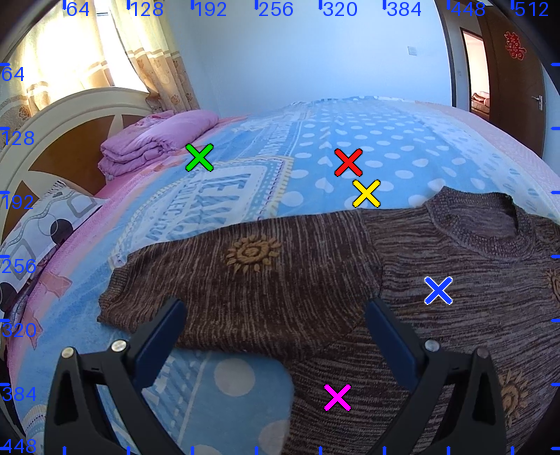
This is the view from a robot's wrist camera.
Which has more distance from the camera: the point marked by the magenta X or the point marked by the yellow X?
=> The point marked by the yellow X, it's more distant.
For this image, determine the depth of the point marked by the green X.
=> The camera is 53.9 cm from the point marked by the green X.
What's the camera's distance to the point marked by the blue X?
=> Estimated at 13.3 cm.
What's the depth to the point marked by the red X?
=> Depth: 33.7 cm.
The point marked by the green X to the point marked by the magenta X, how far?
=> My estimate is 59.5 cm.
